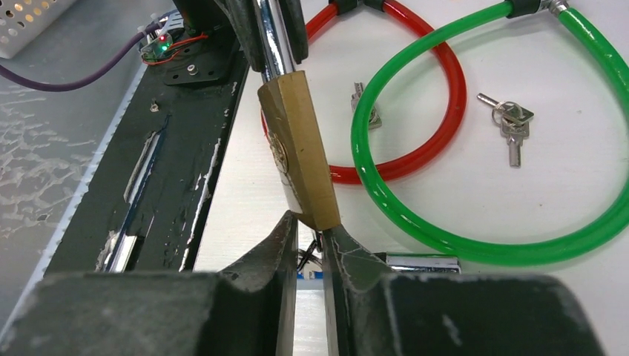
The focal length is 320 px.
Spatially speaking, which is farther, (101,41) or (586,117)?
(101,41)

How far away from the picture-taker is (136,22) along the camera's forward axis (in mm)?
415

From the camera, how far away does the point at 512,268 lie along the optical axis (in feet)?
0.592

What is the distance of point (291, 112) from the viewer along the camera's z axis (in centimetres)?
9.9

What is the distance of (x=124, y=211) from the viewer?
0.835 feet

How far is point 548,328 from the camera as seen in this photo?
31 mm

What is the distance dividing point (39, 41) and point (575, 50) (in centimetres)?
61.8

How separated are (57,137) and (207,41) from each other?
181mm

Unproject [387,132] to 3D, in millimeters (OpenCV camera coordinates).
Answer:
(58, -36, 249)

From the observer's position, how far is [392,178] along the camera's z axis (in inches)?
8.76

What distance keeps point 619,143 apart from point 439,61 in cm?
13.8

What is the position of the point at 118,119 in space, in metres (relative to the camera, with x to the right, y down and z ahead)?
(-0.195, -0.060, 0.318)

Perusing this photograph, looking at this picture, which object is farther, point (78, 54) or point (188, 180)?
point (78, 54)

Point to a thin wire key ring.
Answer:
(305, 256)

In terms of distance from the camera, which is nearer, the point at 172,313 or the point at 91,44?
the point at 172,313

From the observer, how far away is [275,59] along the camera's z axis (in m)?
0.105

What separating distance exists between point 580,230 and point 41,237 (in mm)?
381

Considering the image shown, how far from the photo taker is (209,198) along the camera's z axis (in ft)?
0.824
